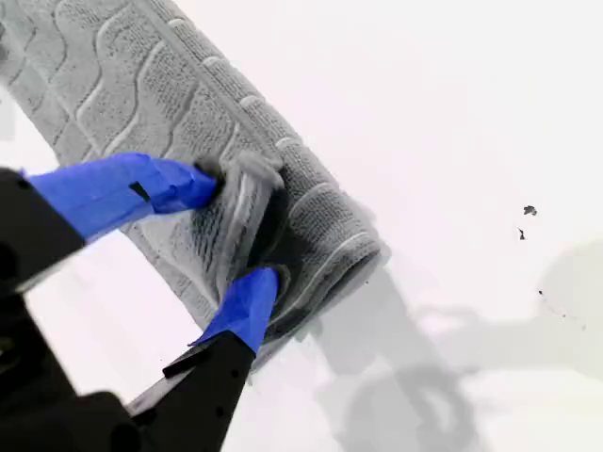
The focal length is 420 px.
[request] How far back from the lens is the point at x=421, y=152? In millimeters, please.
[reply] Approximately 163 mm
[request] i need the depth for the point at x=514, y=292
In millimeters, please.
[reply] Approximately 155 mm
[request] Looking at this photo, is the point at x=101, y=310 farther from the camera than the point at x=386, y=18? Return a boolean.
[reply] True
